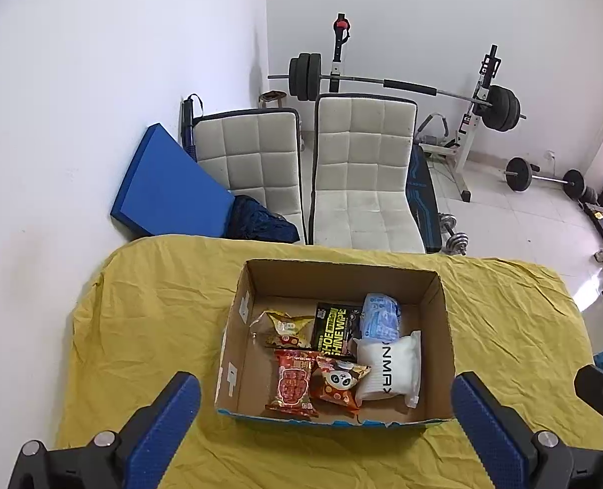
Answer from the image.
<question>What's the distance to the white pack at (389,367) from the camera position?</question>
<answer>That's 42cm.</answer>
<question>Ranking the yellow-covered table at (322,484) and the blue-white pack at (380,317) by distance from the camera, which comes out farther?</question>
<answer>The blue-white pack is further away.</answer>
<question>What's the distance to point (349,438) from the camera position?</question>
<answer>It's roughly 41cm from the lens.</answer>
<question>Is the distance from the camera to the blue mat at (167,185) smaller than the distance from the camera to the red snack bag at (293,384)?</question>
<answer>No.</answer>
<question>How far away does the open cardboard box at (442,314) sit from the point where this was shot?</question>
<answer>45cm or so.</answer>
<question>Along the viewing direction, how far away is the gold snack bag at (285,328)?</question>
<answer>Around 48cm.</answer>
